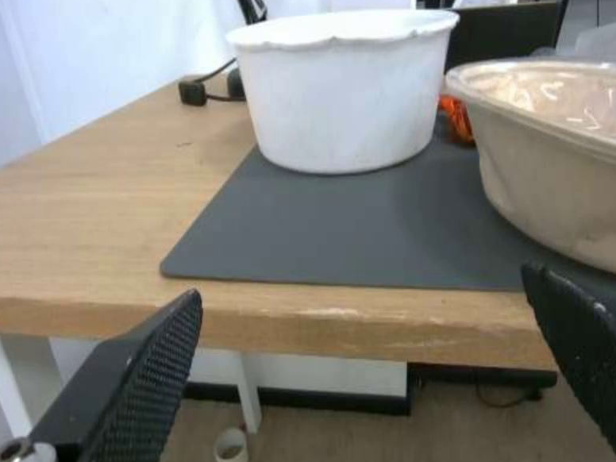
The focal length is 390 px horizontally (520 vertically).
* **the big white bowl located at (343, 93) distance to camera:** 30.9 cm.
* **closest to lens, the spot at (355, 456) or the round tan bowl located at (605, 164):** The round tan bowl located at (605, 164).
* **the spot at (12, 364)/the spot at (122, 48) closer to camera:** The spot at (12, 364).
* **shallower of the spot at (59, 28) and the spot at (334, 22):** The spot at (334, 22).
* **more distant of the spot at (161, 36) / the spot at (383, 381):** The spot at (383, 381).
